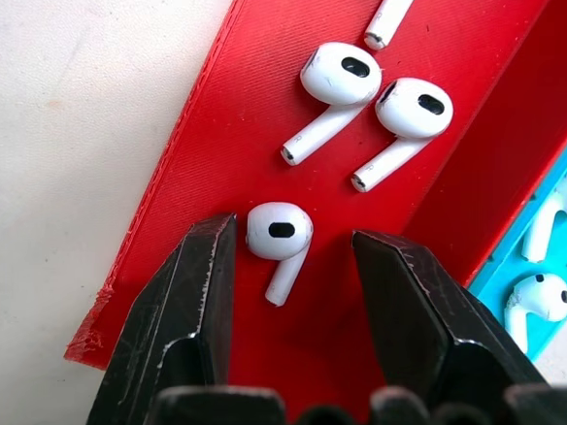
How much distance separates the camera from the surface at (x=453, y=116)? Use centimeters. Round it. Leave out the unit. 10
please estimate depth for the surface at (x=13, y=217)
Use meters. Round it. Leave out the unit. 0.09
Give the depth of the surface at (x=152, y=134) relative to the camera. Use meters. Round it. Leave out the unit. 0.09
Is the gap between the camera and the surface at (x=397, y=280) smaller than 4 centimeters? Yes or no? no
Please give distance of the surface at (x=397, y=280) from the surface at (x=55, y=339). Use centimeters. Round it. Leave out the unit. 9
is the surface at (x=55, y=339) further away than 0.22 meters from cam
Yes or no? no
